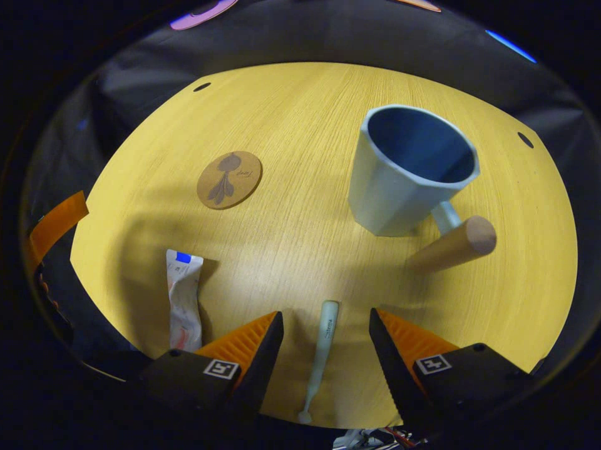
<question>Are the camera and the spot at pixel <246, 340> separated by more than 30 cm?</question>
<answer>No.</answer>
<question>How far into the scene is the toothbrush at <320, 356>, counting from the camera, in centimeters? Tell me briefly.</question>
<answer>14.0 cm, roughly.</answer>
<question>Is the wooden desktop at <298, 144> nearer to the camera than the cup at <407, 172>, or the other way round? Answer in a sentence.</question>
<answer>I'd say the cup.</answer>
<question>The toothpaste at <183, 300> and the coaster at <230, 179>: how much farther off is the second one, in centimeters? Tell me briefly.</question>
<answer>Approximately 7.3 cm.</answer>
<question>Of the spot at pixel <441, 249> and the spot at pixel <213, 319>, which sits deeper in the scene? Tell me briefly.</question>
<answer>The spot at pixel <213, 319>, by depth.</answer>
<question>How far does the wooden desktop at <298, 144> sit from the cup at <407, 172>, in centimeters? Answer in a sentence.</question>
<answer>It's about 17.8 cm.</answer>
